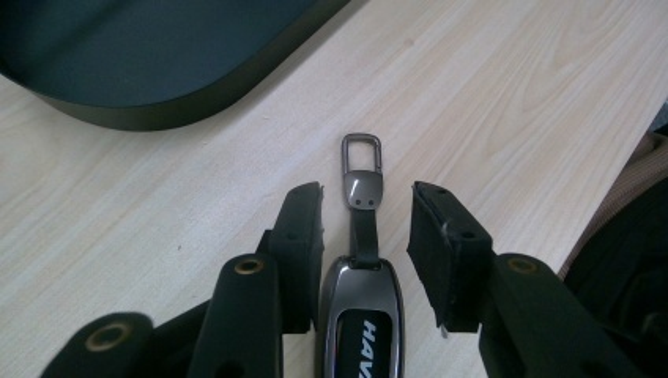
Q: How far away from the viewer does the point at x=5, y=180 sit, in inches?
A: 6.3 inches
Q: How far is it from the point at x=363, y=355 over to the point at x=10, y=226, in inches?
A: 6.8 inches
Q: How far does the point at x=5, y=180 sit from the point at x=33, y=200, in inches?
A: 0.6 inches
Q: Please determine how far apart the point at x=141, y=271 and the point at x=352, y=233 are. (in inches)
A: 4.0 inches
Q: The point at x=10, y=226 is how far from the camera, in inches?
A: 6.1 inches
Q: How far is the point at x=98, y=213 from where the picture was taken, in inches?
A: 6.4 inches
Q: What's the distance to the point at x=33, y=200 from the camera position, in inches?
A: 6.3 inches
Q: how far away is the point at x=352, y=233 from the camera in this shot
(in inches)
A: 6.7 inches
